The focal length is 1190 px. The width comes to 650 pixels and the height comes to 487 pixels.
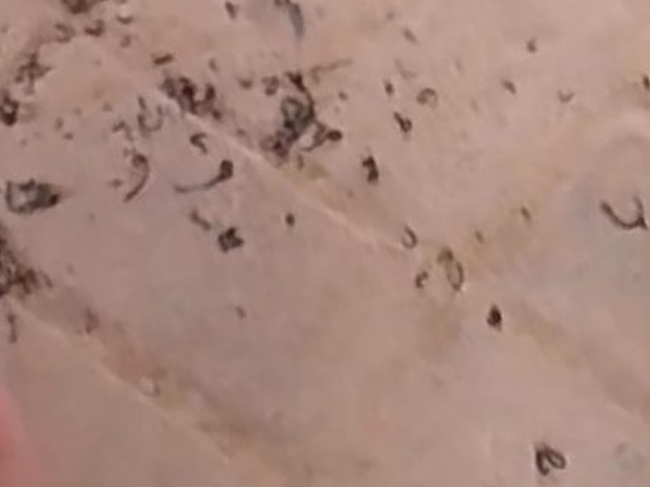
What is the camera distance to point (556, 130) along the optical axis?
1.573 ft

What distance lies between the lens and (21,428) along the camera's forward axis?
0.465 m

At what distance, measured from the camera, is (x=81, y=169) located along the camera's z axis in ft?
1.572

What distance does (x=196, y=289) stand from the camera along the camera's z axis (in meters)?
0.469

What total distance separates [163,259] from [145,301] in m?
0.018

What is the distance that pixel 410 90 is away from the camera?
48.4 centimetres

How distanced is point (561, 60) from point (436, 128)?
0.058 m

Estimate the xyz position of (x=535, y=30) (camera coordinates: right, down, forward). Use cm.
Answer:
(8.6, -8.7, 48.8)

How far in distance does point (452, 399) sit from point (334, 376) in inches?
1.82

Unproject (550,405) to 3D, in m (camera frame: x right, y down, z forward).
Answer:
(0.086, 0.062, 0.457)

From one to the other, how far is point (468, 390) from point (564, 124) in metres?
0.115

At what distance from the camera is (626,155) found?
47.6cm

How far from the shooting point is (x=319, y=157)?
48.1cm

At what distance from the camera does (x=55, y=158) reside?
48.0cm

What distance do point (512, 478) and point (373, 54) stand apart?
0.178 meters

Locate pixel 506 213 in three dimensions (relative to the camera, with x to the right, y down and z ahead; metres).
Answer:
(0.072, -0.012, 0.474)

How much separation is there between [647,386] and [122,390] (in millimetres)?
203

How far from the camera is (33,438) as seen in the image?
0.465 meters
